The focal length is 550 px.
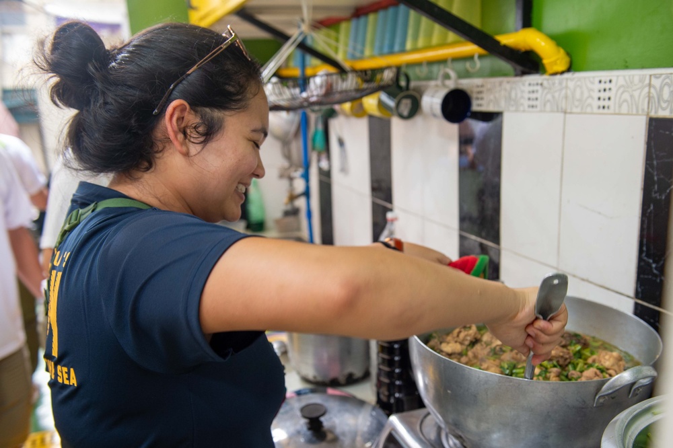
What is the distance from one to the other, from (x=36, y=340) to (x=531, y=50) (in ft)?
7.97

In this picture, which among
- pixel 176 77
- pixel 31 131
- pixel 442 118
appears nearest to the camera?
pixel 176 77

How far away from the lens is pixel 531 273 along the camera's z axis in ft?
4.57

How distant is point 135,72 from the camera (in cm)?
73

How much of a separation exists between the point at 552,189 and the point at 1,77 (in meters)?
4.34

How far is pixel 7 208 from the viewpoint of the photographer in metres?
2.07

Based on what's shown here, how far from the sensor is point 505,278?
151cm

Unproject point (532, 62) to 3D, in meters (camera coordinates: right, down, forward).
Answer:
(0.46, -0.38, 1.29)

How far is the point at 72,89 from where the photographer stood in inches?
31.6

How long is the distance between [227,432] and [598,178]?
34.7 inches

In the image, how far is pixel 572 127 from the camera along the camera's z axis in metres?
1.21

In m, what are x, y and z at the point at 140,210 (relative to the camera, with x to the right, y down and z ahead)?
(-0.24, -0.02, 0.69)

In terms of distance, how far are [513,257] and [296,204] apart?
89.6 inches

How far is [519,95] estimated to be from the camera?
53.4 inches

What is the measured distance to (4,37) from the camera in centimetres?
418

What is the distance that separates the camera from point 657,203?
1020mm

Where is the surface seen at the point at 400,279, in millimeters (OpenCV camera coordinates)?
(67, 58, 582)

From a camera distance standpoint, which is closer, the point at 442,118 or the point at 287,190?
the point at 442,118

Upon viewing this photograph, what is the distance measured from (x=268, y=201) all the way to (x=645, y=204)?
276 cm

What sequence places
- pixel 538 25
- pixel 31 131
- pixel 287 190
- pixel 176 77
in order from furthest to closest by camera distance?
1. pixel 31 131
2. pixel 287 190
3. pixel 538 25
4. pixel 176 77

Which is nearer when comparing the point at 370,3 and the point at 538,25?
the point at 538,25

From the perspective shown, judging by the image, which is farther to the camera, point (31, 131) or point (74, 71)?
point (31, 131)

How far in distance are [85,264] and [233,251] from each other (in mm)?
237
